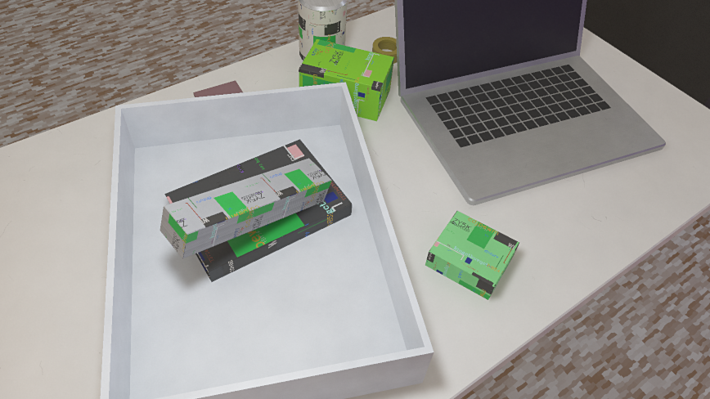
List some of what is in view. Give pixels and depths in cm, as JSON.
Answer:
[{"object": "laptop", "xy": [510, 90], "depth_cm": 89.4}, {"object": "box", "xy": [242, 207], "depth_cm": 61.1}, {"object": "can", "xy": [321, 19], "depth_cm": 85.0}]

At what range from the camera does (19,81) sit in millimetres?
1851

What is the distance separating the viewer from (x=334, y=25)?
0.864m

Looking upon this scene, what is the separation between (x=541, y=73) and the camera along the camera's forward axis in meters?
0.927

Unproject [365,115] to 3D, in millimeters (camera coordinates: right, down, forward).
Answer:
(15, -124, 849)

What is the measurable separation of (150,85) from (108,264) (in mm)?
1419

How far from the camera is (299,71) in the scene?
2.703ft

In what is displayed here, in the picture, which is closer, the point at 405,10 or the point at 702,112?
the point at 405,10

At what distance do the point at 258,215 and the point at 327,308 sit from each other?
13.0 centimetres

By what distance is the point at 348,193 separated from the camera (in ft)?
2.486

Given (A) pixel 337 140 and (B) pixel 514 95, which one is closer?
(A) pixel 337 140

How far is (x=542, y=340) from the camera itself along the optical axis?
1.373 meters

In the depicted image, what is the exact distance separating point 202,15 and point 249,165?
158.6 cm

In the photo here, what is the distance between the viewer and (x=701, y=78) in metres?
1.800

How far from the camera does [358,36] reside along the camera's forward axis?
38.73 inches

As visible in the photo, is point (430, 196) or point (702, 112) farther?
point (702, 112)

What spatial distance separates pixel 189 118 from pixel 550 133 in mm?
511

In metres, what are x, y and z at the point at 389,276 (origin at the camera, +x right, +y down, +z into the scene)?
(0.039, 0.088, 0.655)
